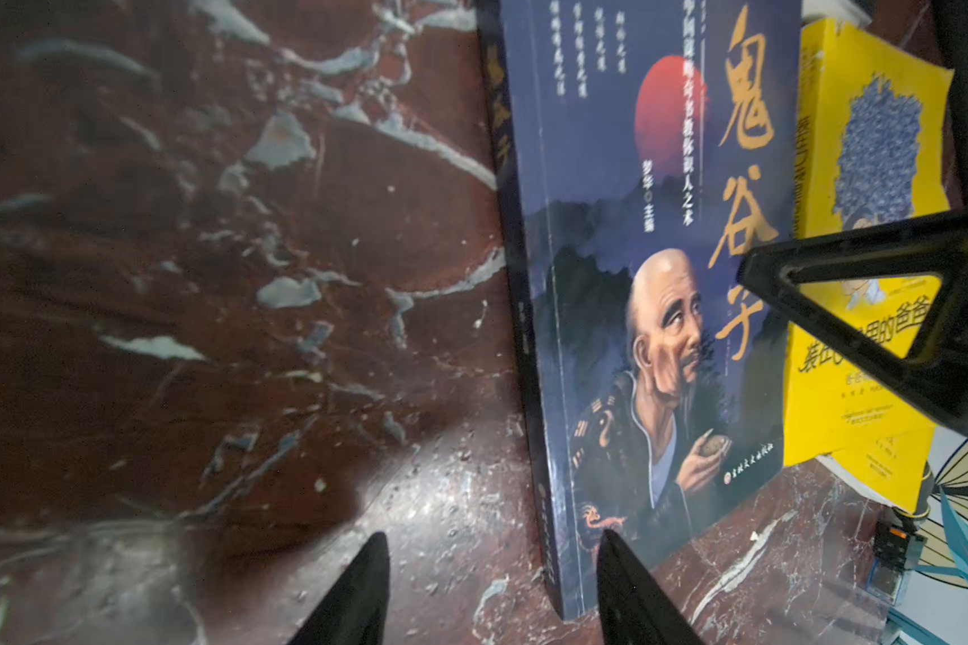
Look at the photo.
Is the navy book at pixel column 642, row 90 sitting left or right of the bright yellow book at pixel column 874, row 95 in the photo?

left

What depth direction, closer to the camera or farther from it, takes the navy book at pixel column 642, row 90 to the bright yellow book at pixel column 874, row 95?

farther

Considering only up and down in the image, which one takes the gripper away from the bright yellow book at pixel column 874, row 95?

down

